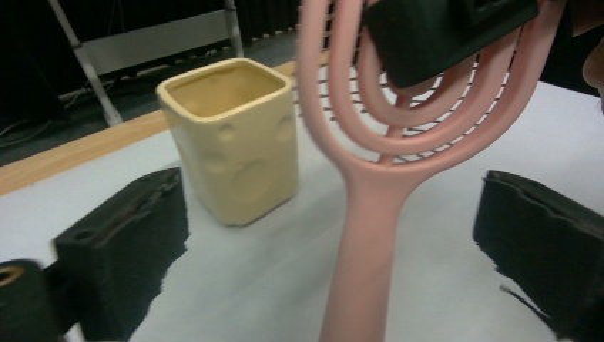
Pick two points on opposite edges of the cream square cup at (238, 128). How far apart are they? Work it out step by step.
Actual size ≈ 13.0 cm
Edges: (215, 64), (269, 210)
Apparent size = sqrt((269 - 215)^2 + (210 - 64)^2) = 156 px
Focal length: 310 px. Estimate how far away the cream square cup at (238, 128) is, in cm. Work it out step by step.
Depth = focal length * actual size / apparent size = 310 * 13.0 / 156 = 25.8 cm
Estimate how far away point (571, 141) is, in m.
0.34
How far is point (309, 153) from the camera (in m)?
0.34
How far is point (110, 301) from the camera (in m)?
0.06
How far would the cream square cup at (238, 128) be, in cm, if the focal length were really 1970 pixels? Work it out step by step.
Depth = focal length * actual size / apparent size = 1970 * 13.0 / 156 = 164.2 cm
